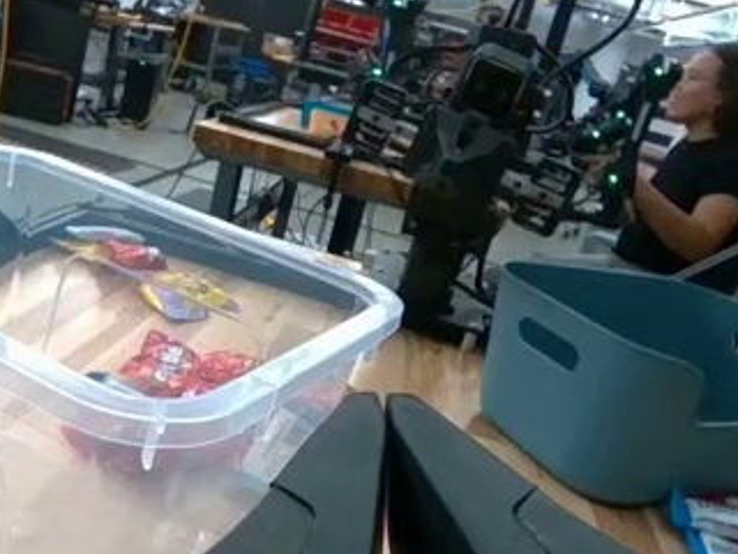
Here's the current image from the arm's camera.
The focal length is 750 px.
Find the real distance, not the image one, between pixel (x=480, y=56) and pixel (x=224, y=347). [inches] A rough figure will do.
around 13 in
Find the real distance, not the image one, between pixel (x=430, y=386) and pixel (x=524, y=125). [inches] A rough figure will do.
around 9 in
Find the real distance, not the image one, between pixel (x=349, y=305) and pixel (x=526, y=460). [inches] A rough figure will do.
around 11 in
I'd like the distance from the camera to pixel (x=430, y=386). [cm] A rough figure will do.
around 63 cm
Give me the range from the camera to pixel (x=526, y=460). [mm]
around 546 mm
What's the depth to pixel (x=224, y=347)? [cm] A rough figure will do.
around 37 cm
